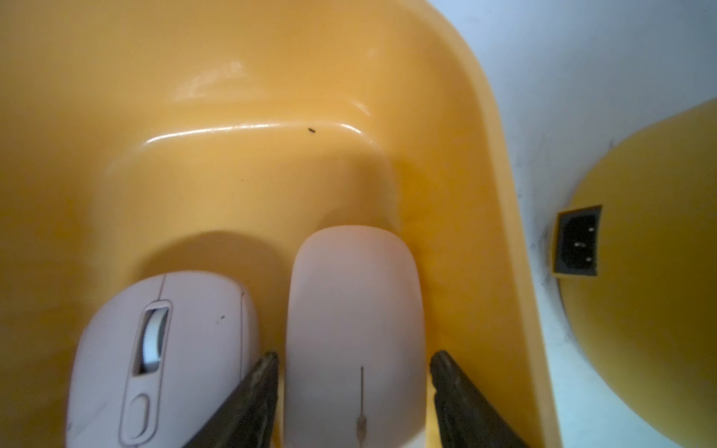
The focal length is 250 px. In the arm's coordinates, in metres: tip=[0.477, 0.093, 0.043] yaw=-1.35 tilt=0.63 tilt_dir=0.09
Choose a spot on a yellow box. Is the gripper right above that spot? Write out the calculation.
Yellow box: pixel (485, 193)
Going straight down, the gripper lands at: (358, 364)
Gap right in the image ~ 0.035 m
Gap up in the image ~ 0.055 m
Image right, in the arm's axes = (cos(yaw), sin(yaw)) = (cos(-1.35), sin(-1.35)) = (0.219, -0.976)
Image up, in the arm's axes = (-sin(yaw), cos(yaw)) = (0.976, 0.219)
Move = gap right * image right + gap up * image up = 0.035 * (0.219, -0.976) + 0.055 * (0.976, 0.219) = (0.061, -0.022) m
Target = tip + move = (0.477, 0.093) + (0.061, -0.022) = (0.538, 0.071) m
Length of the move = sqrt(0.061**2 + (-0.022)**2) = 0.065 m
Lined up (within 0.02 m)? 0.065 >= 0.02, so no
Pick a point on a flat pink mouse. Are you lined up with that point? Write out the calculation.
Flat pink mouse: pixel (352, 295)
Going straight down, the gripper lands at: (358, 364)
Gap right in the image ~ -0.002 m
Gap up in the image ~ 0.024 m
Image right, in the arm's axes = (cos(yaw), sin(yaw)) = (cos(-1.35), sin(-1.35)) = (0.219, -0.976)
Image up, in the arm's axes = (-sin(yaw), cos(yaw)) = (0.976, 0.219)
Move = gap right * image right + gap up * image up = -0.002 * (0.219, -0.976) + 0.024 * (0.976, 0.219) = (0.023, 0.007) m
Target = tip + move = (0.477, 0.093) + (0.023, 0.007) = (0.500, 0.100) m
Length of the move = sqrt(0.023**2 + 0.007**2) = 0.024 m
Lined up (within 0.02 m)? 0.024 >= 0.02, so no
